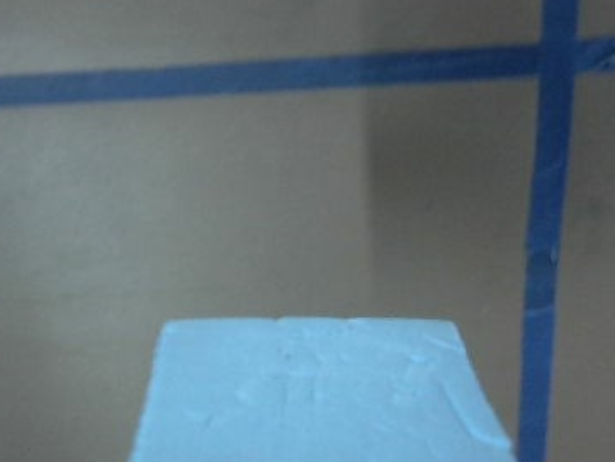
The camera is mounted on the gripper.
### Where along the depth axis is the spot at pixel <586, 214>, counting from the camera? I need it in cm. Just the number.
25.3

### Distance, the spot at pixel <546, 11> to the spot at pixel <177, 416>? I need it in cm. Just the number.
16.2

### Which is the more distant of the spot at pixel <546, 11> and the spot at pixel <359, 316>?
spot at pixel <359, 316>

### What is the depth value of the spot at pixel <155, 67>? I need it in cm. Just the number.
23.8

### Less than 40 centimeters from the camera: is that where the spot at pixel <389, 264> is? Yes or no?
Yes.

### From this vantage point, how far off is the spot at pixel <505, 248>? I need it in cm. Just the number.
25.8

